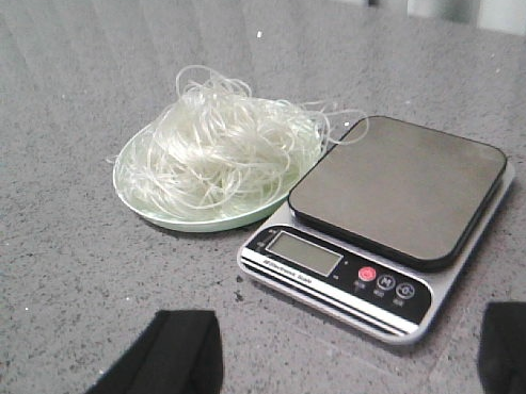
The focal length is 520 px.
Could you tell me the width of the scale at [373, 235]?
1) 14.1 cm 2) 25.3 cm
1
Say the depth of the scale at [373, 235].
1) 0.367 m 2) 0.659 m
1
